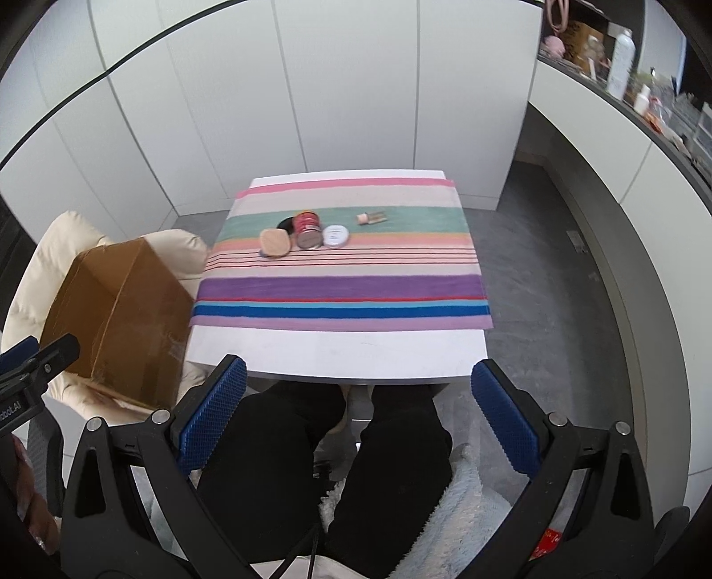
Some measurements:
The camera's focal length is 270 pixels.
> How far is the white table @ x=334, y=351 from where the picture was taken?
Approximately 43.8 cm.
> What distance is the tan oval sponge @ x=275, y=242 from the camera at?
Approximately 54.4 cm.
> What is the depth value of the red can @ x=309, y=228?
Approximately 52.2 cm.
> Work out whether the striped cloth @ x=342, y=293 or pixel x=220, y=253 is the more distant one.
Pixel x=220, y=253.
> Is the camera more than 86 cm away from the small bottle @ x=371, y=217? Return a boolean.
False
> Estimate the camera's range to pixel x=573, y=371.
Approximately 76.5 cm.
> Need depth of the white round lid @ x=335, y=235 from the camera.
Approximately 55.6 cm.
